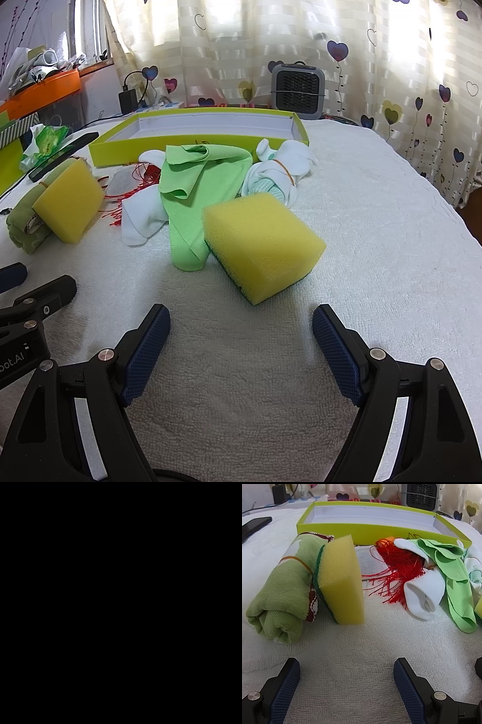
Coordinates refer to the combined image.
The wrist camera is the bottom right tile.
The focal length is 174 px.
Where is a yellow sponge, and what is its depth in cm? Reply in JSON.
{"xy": [343, 582], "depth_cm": 10.8}
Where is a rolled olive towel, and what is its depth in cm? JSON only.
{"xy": [282, 591], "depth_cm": 10.5}
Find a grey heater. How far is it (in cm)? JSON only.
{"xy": [419, 491], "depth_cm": 38.1}
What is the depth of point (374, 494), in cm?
51.3
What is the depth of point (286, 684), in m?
0.09
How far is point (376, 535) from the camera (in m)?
0.22
